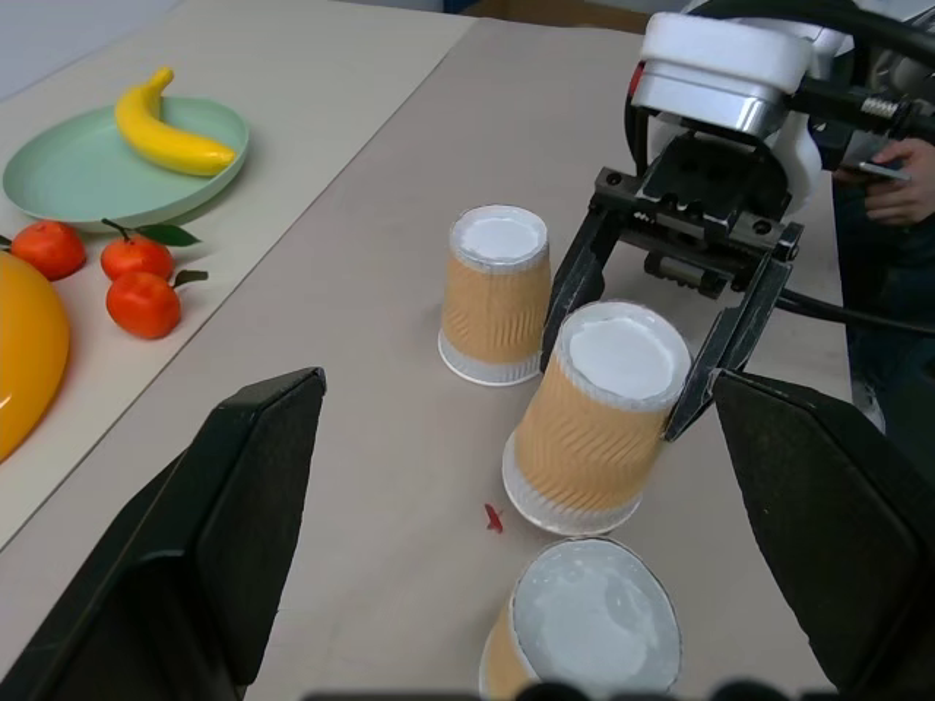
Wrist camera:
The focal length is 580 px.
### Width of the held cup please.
Best guess: 5.3 cm.

